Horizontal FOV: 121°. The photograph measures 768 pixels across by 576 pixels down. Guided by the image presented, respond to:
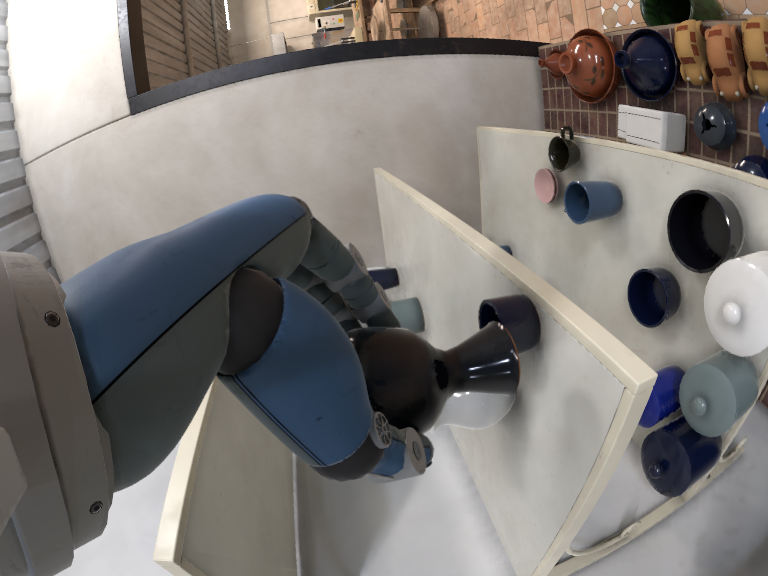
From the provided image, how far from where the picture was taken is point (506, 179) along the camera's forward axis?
1.107 metres

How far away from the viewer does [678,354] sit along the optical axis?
528 millimetres

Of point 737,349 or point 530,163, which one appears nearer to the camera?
point 737,349

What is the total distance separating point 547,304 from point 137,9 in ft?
6.355

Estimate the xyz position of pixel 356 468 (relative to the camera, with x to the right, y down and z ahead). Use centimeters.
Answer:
(-1.1, 7.5, 13.8)

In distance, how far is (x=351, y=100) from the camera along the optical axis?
135.4 centimetres

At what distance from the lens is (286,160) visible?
141.1cm

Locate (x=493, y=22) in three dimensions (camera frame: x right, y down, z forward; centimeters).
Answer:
(96.2, -233.2, 250.5)

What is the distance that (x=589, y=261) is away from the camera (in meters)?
0.781

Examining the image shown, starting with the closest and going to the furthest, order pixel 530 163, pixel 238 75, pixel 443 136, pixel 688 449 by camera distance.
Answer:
pixel 688 449 → pixel 530 163 → pixel 238 75 → pixel 443 136

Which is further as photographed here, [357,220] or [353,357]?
[357,220]

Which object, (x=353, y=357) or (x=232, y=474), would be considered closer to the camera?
(x=353, y=357)

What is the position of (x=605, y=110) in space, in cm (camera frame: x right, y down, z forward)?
(84.1, -67.4, 109.0)

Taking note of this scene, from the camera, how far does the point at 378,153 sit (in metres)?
1.471

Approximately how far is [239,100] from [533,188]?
1.161 m

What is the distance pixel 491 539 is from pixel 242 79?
5.485 ft

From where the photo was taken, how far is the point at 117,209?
1.322m

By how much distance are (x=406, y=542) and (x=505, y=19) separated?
336.4 cm

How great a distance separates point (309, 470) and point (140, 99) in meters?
1.537

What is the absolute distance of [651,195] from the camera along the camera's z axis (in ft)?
1.769

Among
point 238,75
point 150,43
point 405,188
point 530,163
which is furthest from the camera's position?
point 150,43

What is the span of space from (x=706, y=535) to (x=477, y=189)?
1568 millimetres

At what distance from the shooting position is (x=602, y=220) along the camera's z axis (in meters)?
0.702
